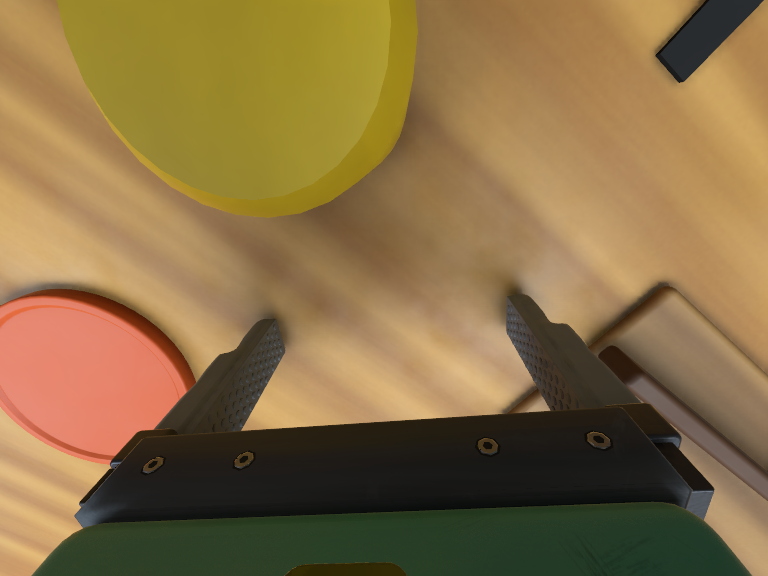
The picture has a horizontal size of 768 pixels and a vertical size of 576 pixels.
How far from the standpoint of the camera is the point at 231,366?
0.128 m

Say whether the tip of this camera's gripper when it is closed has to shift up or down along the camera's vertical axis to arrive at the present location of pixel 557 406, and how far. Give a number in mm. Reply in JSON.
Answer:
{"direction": "down", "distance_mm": 20}

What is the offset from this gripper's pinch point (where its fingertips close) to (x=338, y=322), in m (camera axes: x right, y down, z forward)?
(-0.026, -0.001, 0.005)

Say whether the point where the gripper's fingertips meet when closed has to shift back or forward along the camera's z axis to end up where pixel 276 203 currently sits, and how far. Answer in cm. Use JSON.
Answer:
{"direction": "back", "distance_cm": 10.5}

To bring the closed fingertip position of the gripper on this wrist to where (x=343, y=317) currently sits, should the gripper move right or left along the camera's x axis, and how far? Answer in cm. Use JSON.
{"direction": "left", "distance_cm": 2.3}

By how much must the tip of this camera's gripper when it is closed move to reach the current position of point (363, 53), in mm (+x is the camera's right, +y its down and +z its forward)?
(-6, -52, -115)

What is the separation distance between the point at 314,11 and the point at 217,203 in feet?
0.112

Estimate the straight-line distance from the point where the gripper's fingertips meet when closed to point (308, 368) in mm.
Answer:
53

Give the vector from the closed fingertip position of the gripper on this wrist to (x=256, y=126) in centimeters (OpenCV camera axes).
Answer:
(-2.3, -4.4, -11.1)

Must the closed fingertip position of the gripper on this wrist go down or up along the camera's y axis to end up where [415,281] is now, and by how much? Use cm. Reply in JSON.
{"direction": "up", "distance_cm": 2.1}

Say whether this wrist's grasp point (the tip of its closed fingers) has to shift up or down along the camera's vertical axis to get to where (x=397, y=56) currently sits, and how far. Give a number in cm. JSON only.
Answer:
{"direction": "up", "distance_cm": 5.3}

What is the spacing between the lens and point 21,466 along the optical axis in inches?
8.71

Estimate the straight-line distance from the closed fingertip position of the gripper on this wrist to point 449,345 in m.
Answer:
0.034

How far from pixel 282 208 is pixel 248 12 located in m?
0.028

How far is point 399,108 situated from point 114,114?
4.5 cm

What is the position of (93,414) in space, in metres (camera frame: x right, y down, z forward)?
(-0.166, 0.072, 0.191)

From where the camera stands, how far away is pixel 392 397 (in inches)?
7.32

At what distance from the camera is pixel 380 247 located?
0.153m

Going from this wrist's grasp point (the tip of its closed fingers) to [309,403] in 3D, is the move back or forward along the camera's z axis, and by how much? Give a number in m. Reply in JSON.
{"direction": "forward", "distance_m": 0.026}

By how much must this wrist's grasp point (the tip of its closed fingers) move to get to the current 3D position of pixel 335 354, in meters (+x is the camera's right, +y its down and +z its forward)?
(-0.029, 0.017, 0.013)
